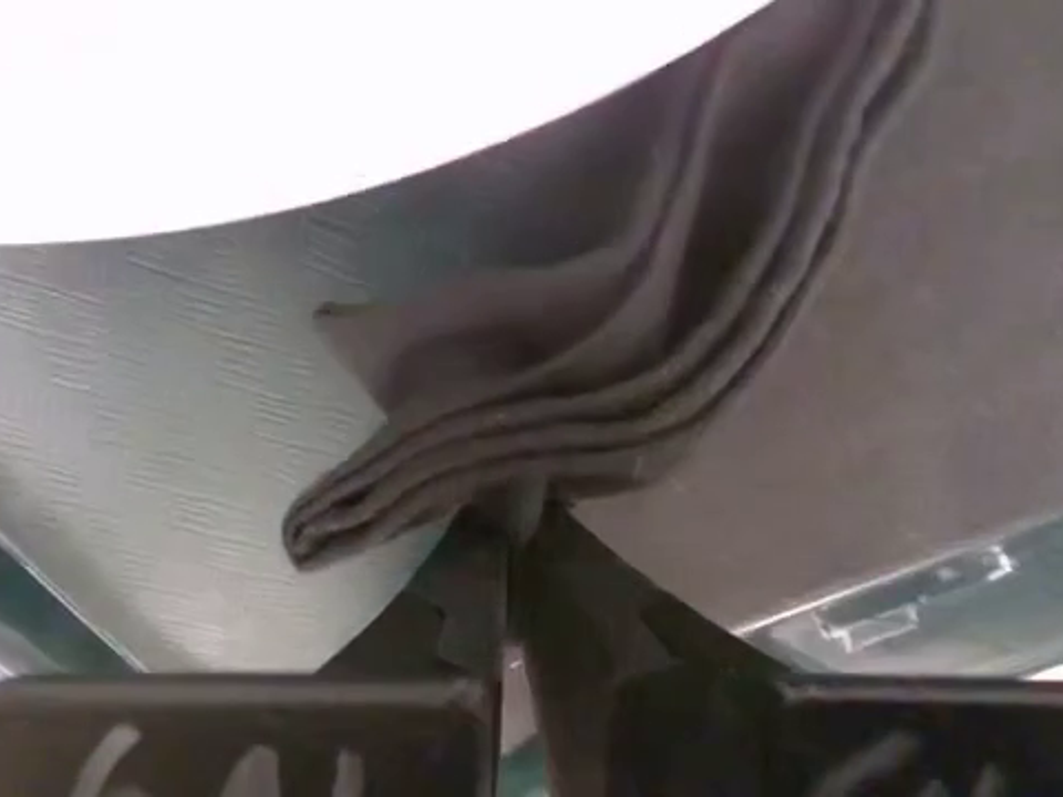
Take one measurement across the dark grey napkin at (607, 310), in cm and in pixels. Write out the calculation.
Actual size ≈ 11.9 cm
Edges: (284, 538), (887, 114)
Size in the image = √((887 - 284)² + (538 - 114)²) = 737 px
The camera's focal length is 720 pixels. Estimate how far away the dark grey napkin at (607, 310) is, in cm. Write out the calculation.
Depth = focal length × actual size / size in the image = 720 × 11.9 / 737 = 11.6 cm
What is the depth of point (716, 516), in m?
0.141
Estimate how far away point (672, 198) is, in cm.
10.9
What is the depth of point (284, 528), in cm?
13.3
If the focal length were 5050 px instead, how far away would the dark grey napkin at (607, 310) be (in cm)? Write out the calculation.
Depth = focal length × actual size / size in the image = 5050 × 11.9 / 737 = 81.5 cm
